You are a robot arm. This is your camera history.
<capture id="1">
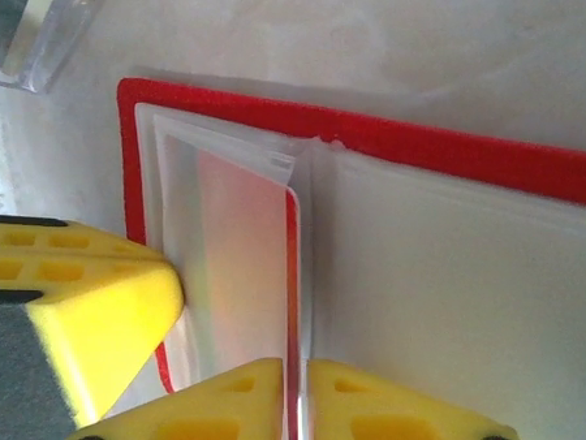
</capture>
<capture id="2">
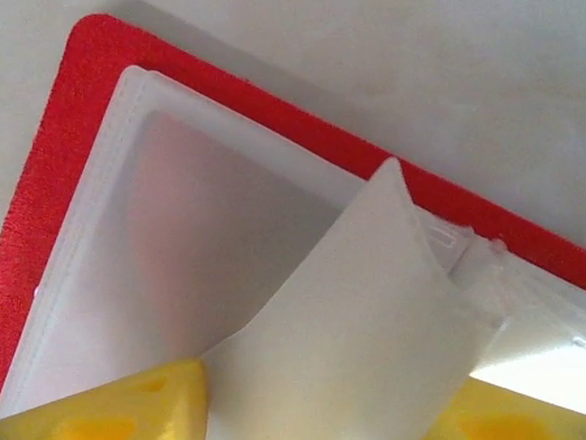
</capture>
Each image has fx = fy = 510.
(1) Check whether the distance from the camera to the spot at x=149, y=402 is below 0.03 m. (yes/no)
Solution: no
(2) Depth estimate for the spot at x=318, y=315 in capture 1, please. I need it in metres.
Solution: 0.102 m
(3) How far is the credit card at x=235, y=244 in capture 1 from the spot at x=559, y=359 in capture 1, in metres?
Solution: 0.071 m
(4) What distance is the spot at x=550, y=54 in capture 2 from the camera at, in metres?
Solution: 0.081 m
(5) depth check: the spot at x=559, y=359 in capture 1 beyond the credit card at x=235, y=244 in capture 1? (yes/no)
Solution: no
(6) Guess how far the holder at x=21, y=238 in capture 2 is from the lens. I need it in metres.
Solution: 0.100 m
